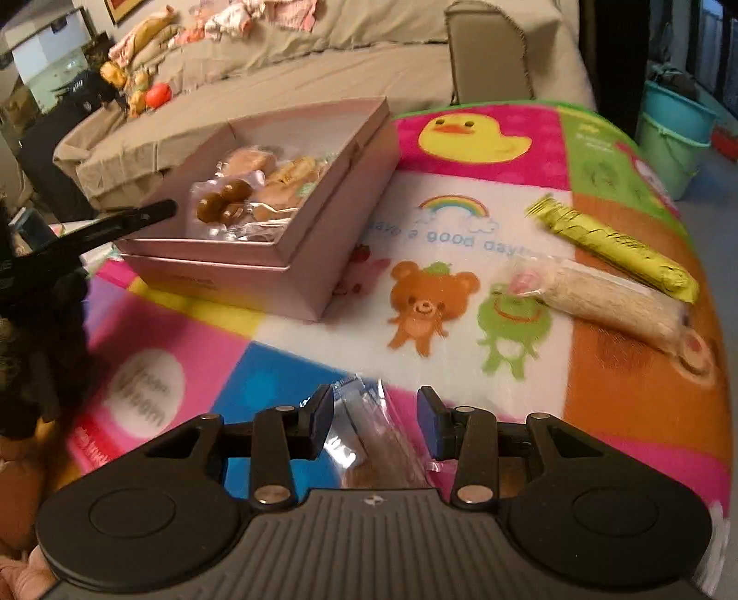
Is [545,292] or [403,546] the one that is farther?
[545,292]

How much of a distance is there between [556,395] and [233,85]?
150.3 cm

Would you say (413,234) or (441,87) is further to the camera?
(441,87)

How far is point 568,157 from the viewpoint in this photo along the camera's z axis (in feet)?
0.91

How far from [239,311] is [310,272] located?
78 mm

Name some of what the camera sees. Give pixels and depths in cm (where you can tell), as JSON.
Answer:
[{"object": "pale wrapped roll", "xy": [609, 314], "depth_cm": 16.7}, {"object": "mat", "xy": [623, 416], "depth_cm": 14.5}, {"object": "box", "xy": [295, 277], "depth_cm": 18.7}, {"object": "yellow packet", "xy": [614, 247], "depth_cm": 18.9}, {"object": "clear-wrapped brown snack", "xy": [374, 443]}]

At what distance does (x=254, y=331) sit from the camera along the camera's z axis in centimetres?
22.6

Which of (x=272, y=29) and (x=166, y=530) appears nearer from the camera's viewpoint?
(x=166, y=530)

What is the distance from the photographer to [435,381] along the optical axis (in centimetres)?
18.2

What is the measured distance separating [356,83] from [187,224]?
2.348 ft

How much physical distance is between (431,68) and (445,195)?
0.72 metres

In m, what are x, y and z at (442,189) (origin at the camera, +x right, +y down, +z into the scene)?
(0.058, -0.105, 0.278)

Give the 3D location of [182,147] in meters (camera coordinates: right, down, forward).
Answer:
(-0.697, -0.598, 1.007)

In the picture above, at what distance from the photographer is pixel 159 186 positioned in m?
0.27

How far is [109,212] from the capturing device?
1.66m

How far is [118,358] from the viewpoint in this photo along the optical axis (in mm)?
236

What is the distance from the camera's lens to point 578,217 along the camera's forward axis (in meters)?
0.21

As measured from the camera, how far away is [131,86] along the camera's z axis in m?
1.45
